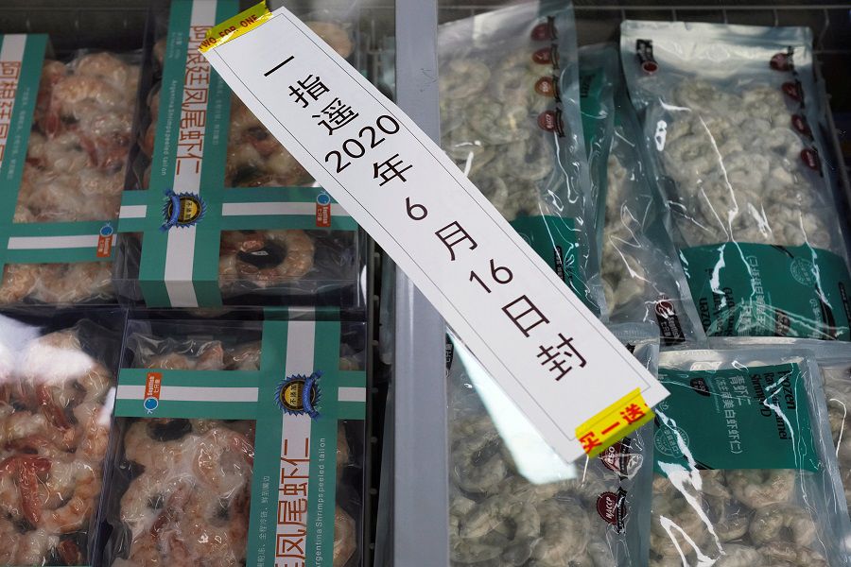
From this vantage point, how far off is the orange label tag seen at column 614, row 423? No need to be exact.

30 in.

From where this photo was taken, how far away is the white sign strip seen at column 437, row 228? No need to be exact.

32 in.

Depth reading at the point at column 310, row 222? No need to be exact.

43 in.

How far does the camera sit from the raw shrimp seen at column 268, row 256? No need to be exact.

43 in.

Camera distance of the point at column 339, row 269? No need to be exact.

43 in.

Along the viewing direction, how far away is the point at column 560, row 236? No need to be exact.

43 in.

